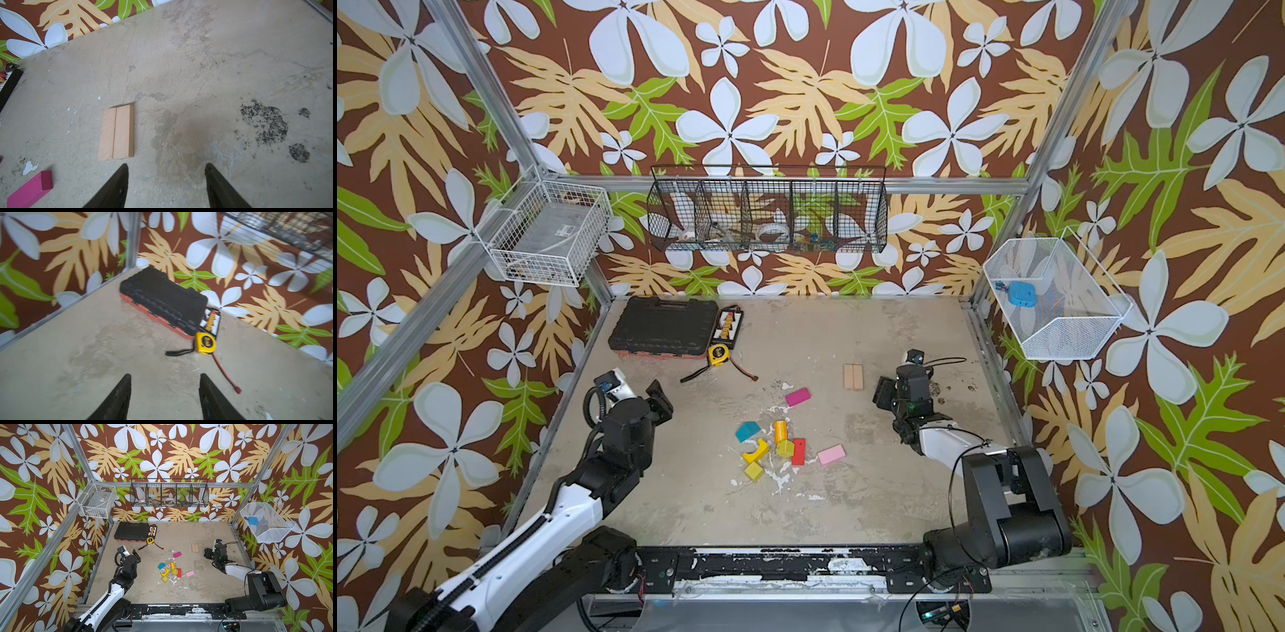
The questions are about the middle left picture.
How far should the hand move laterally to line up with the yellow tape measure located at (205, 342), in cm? Around 11.6cm to the right.
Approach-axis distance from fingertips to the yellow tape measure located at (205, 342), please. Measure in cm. Approx. 20.2cm.
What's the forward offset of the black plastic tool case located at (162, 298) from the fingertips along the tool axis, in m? Approximately 0.275m.
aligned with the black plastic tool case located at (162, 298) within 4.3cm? yes
